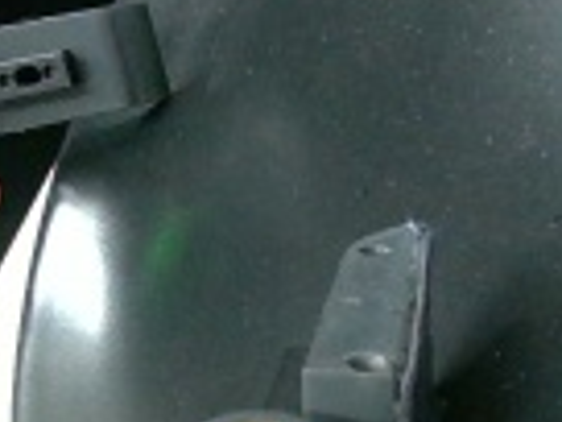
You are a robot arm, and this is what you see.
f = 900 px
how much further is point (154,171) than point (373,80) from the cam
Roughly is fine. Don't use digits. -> Five centimetres
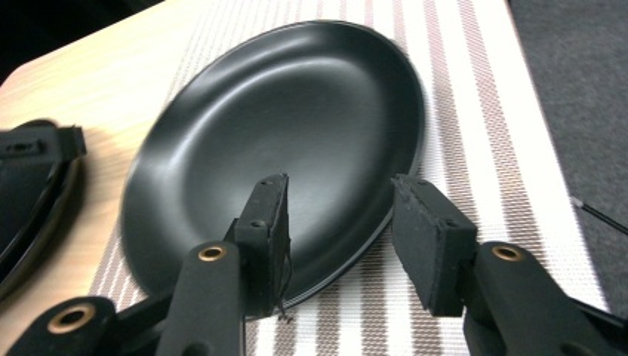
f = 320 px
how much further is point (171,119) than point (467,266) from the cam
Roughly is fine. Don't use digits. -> Nineteen centimetres
